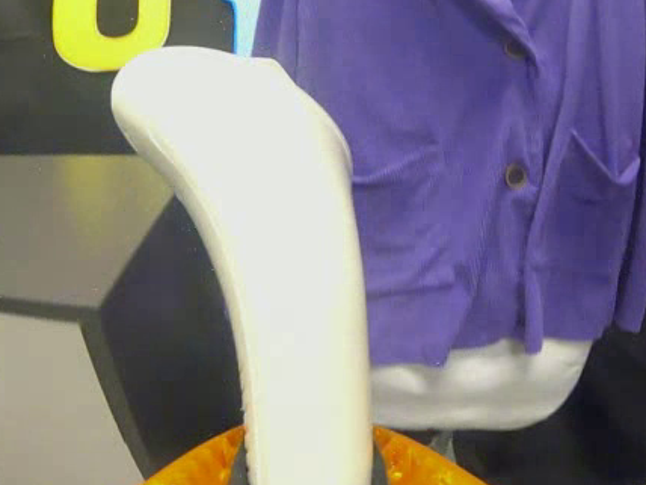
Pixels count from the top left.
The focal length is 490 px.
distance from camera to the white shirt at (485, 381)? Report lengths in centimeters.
41.6 centimetres
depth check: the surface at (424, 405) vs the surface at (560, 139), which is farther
The surface at (424, 405)
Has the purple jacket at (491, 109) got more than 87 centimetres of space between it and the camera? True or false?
False
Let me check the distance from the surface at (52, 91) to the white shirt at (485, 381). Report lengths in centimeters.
98.3 centimetres
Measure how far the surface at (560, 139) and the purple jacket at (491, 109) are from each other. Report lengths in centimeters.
6.2 centimetres
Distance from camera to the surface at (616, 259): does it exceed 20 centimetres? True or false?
True
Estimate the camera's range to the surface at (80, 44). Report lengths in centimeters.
85.4 centimetres
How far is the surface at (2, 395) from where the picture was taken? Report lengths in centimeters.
29.0 centimetres
